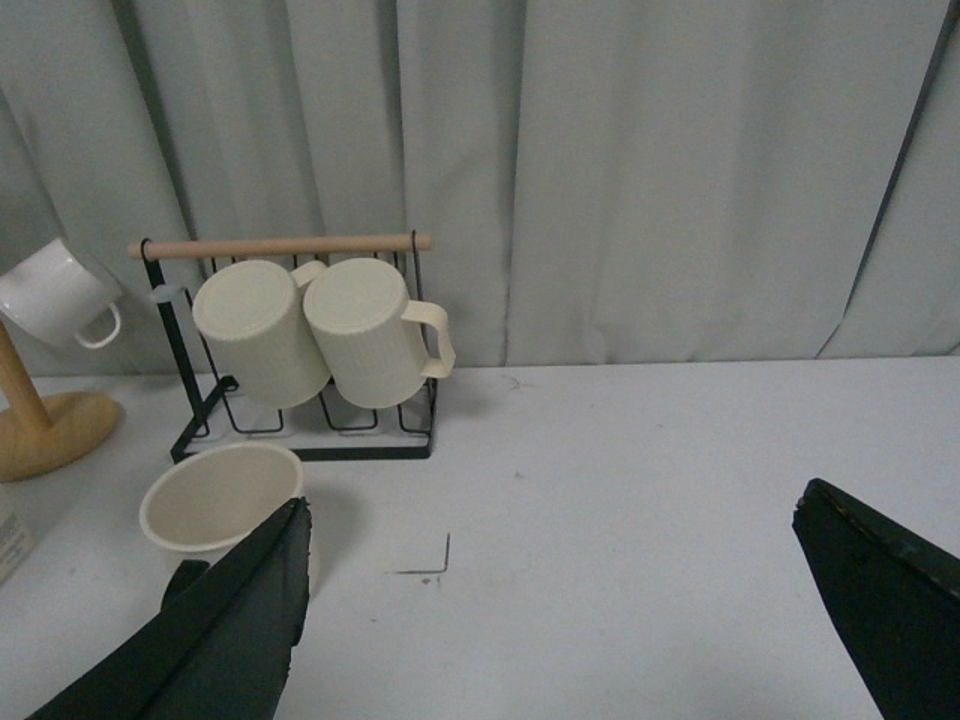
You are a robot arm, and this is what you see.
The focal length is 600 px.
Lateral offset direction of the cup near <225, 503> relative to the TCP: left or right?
My answer: left.
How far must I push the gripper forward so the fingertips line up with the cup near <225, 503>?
About 23.8 cm.
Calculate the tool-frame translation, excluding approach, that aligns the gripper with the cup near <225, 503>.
Move 18.8 cm to the left and 22.3 cm down.
